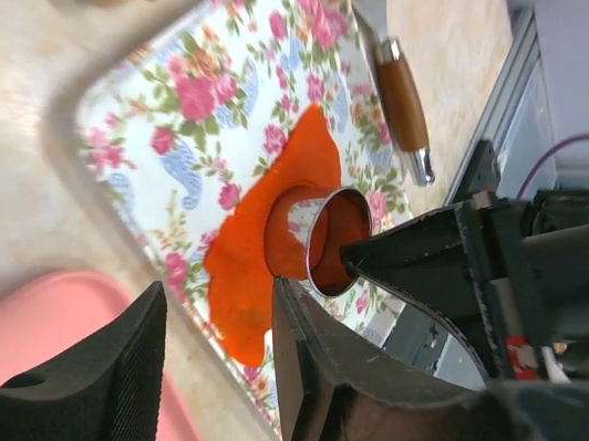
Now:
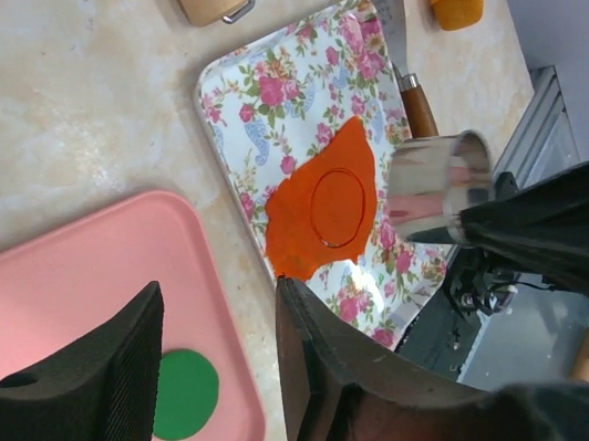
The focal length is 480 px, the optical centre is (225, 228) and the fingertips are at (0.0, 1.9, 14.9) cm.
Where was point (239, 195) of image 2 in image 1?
[163, 262]
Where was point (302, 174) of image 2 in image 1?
[250, 203]
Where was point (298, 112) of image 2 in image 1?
[237, 118]
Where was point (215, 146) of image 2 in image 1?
[119, 213]
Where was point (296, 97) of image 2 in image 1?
[232, 98]
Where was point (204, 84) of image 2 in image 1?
[87, 121]
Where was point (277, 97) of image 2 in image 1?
[205, 105]
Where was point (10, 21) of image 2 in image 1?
out of view
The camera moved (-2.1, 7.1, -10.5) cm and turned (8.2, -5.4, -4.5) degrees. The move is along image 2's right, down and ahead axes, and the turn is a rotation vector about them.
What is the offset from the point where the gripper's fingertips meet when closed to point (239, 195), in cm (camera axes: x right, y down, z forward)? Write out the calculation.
In image 1: (163, 262)
Lens distortion: small
With the camera's turn undone = (163, 262) rotated by (-8.2, 5.4, 4.5) degrees = (203, 328)
Parallax in y = 328 - 195 = 133 px
Pixels from centre = 328 - 228 = 100 px
Depth = (focal length * move down - pixels from centre * move ahead) / parallax = (480 * 7.1 - 100 * (-10.5)) / 133 = (3408 - (-1050)) / 133 = 4458 / 133 = 33.5 cm
Right of the camera = (x - centre x) * depth / focal length = (239 - 225) * 33.5 / 480 = 1.0 cm
Down from the camera = (y - centre y) * depth / focal length = (195 - 228) * 33.5 / 480 = -2.3 cm
Offset = (right, down, depth) - fingertips = (1.0, -2.3, 33.5) - (0.0, 1.9, 14.9) = (1.0, -4.2, 18.6) cm
Between the fingers? no
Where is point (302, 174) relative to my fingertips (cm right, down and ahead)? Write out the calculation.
In image 1: (250, 203)
Lens distortion: small
With the camera's turn undone = (250, 203) rotated by (-8.2, 5.4, 4.5) degrees = (295, 276)
Parallax in y = 276 - 174 = 102 px
Pixels from centre = 276 - 228 = 48 px
Depth = (focal length * move down - pixels from centre * move ahead) / parallax = (480 * 7.1 - 48 * (-10.5)) / 102 = (3408 - (-504)) / 102 = 3912 / 102 = 38.4 cm
Right of the camera = (x - centre x) * depth / focal length = (302 - 225) * 38.4 / 480 = 6.2 cm
Down from the camera = (y - centre y) * depth / focal length = (174 - 228) * 38.4 / 480 = -4.3 cm
Offset = (right, down, depth) - fingertips = (6.2, -4.3, 38.4) - (0.0, 1.9, 14.9) = (6.2, -6.2, 23.5) cm
Between the fingers? no
